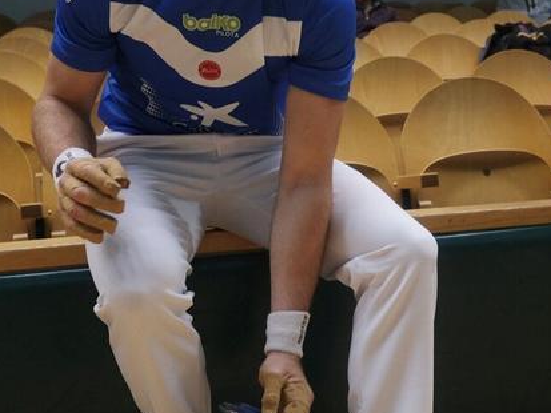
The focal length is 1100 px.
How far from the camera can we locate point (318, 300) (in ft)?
5.31

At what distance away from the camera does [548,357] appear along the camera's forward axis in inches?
66.5

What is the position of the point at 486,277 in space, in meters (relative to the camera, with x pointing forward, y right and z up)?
(1.66, 0.32, -0.11)

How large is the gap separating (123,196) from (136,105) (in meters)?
0.15

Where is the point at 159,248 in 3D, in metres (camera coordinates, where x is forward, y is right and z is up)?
(1.39, -0.14, -0.05)

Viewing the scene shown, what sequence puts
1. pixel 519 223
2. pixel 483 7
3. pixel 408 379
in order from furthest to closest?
pixel 483 7 → pixel 519 223 → pixel 408 379

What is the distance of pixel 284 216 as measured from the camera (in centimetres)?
143

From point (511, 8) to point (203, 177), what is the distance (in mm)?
5318

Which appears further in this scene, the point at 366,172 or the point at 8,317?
the point at 366,172

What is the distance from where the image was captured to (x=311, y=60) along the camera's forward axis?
4.77 feet

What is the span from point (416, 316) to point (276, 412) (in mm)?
211

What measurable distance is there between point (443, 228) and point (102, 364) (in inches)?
20.5

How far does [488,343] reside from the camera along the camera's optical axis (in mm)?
1670

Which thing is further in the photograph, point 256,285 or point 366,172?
point 366,172

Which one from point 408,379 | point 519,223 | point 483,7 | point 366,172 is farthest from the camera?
point 483,7

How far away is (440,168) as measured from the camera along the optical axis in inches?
90.4

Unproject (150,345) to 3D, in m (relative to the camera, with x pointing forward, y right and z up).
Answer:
(1.35, -0.14, -0.16)

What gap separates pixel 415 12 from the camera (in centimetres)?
603

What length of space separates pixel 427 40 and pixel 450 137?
1.55m

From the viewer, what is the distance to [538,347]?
168 centimetres

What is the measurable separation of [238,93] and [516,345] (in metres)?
0.58

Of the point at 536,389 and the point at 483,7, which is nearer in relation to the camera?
the point at 536,389

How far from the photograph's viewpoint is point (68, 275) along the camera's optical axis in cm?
155
